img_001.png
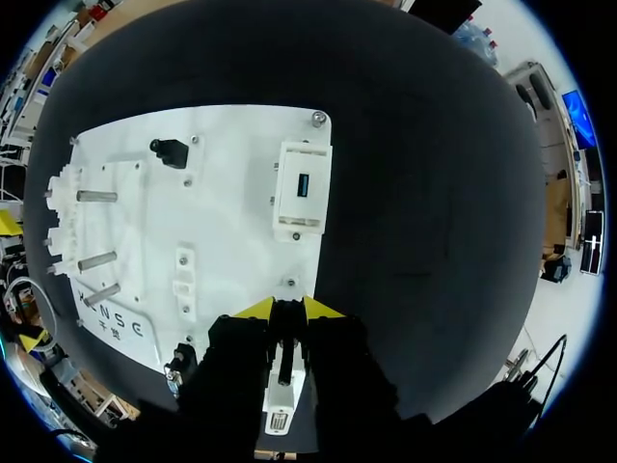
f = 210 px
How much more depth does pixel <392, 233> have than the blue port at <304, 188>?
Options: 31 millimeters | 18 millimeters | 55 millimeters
31 millimeters
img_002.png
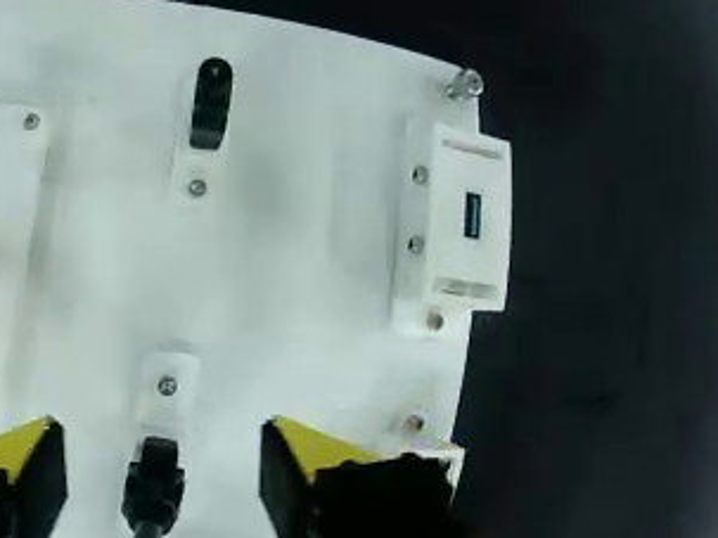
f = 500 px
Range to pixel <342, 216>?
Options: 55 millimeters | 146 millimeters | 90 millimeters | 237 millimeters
146 millimeters
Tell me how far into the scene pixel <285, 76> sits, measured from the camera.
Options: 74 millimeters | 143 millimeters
143 millimeters
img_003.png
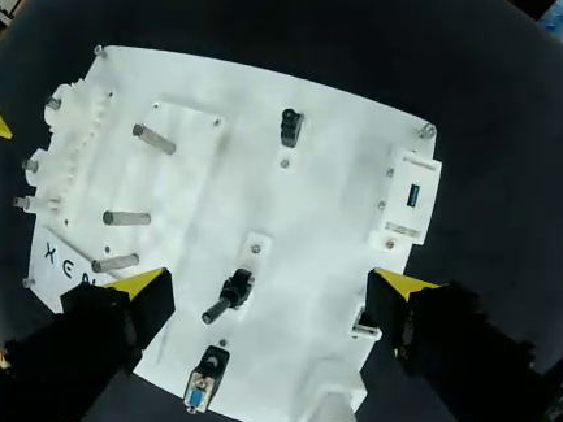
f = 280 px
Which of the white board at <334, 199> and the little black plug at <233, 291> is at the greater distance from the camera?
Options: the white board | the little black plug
the white board
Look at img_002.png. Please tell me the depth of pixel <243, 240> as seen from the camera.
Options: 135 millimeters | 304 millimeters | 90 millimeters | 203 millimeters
135 millimeters
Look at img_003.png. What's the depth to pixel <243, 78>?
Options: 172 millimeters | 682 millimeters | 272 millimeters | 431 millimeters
172 millimeters
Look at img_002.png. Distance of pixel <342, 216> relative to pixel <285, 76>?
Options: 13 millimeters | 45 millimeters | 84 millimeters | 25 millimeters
45 millimeters
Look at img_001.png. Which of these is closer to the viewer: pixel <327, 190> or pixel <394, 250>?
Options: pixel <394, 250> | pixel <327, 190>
pixel <327, 190>
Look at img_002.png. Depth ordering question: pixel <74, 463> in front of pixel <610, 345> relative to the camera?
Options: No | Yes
Yes
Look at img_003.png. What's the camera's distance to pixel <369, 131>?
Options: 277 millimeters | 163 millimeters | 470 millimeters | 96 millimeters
163 millimeters
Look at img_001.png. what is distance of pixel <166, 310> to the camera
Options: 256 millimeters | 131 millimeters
131 millimeters
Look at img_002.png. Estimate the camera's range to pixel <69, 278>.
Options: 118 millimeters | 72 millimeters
118 millimeters
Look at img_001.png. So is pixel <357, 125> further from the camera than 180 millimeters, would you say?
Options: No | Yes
No
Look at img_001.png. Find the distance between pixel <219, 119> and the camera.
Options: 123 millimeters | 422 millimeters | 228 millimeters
123 millimeters
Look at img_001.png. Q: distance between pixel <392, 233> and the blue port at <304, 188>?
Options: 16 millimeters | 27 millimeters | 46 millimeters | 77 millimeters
77 millimeters
